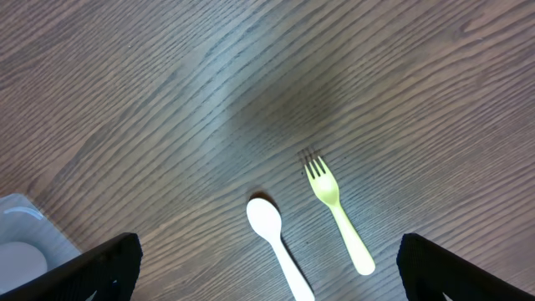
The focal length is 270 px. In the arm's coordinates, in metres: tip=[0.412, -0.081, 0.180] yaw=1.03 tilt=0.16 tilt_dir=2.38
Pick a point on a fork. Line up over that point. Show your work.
Fork: pixel (323, 184)
Where the gripper would land: (259, 134)
Gap right in the picture ~ 0.065 m
Gap up in the picture ~ -0.052 m
Picture right, in the arm's axes = (cos(yaw), sin(yaw)) = (cos(1.03), sin(1.03)) = (0.515, 0.857)
Picture up, in the arm's axes = (-sin(yaw), cos(yaw)) = (-0.857, 0.515)
Move = gap right * picture right + gap up * picture up = 0.065 * (0.515, 0.857) + (-0.052) * (-0.857, 0.515) = (0.078, 0.029) m
New position = tip + move = (0.412, -0.081) + (0.078, 0.029) = (0.490, -0.052) m
Length of the move = sqrt(0.078**2 + 0.029**2) = 0.083 m
Lined up to begin with (within 0.02 m)? 0.083 >= 0.02, so no
